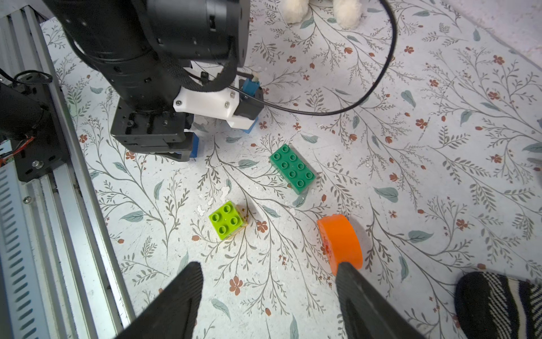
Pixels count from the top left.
tool tip to the green brick - 17.7 cm
